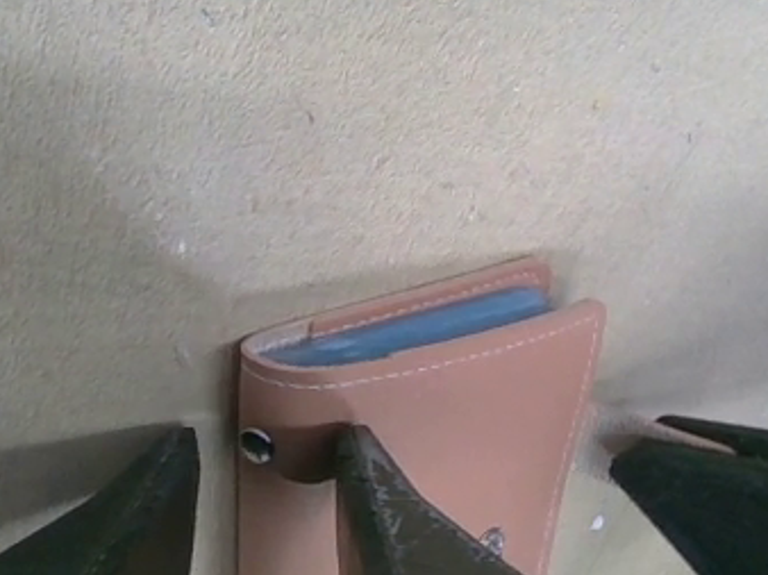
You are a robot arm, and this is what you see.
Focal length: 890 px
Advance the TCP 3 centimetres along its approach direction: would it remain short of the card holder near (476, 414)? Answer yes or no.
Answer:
No
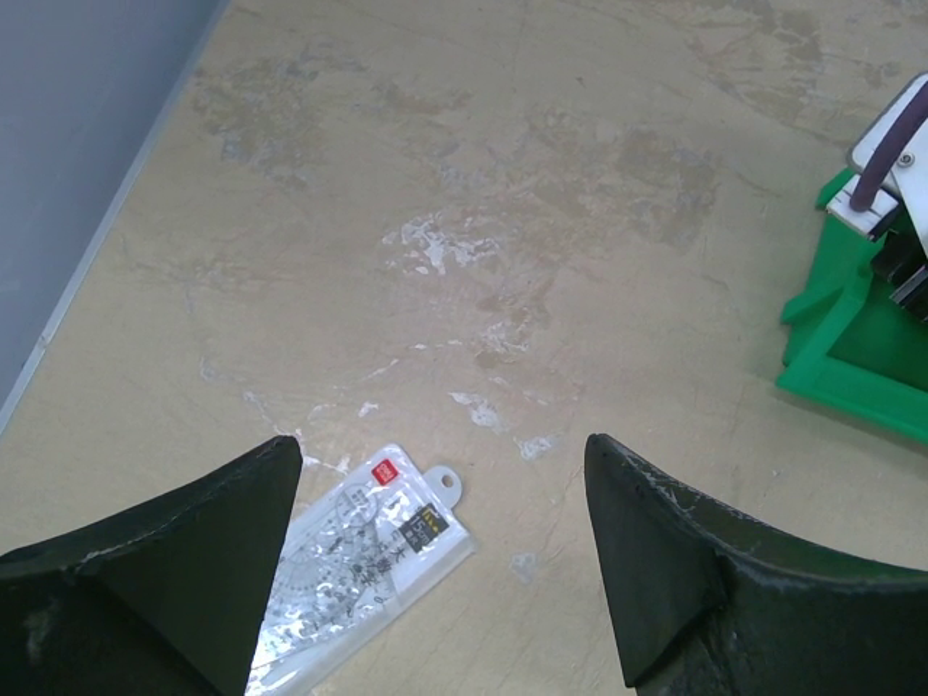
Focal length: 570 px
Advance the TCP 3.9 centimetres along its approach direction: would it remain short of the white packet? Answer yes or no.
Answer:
Yes
